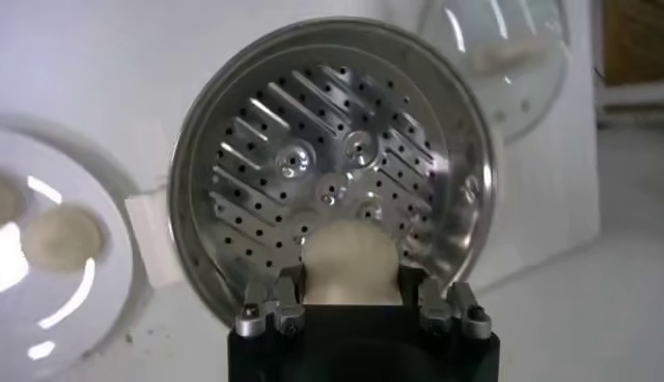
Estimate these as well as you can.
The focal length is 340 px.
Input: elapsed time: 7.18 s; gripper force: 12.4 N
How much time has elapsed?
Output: 7.18 s
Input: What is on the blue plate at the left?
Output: The plate is white; it holds pale, round buns.
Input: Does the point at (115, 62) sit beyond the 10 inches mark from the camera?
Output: Yes.
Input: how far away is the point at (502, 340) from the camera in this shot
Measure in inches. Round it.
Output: 20 inches.
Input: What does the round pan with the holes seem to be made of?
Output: Shiny metal, likely stainless steel
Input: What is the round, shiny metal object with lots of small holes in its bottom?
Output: It is a steamer pot or basket.
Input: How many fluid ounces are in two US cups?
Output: There are 16 US fluid ounces in two US cups.
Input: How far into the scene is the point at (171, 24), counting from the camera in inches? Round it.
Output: 17 inches.
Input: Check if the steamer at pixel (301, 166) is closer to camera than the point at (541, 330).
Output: Yes.
